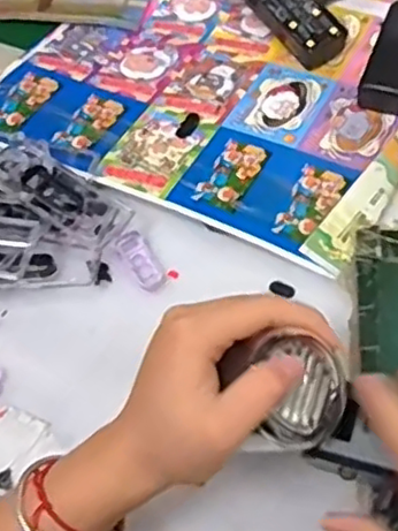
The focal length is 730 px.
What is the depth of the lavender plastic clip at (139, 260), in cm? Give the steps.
Edges: (122, 233), (161, 287)
Real span ~ 4.7 cm
Span in the image = sqrt((161 - 122)**2 + (287 - 233)**2) = 67 px
Distance from the camera = focal length * real span / span in the image = 730 * 4.7 / 67 = 51.2 cm
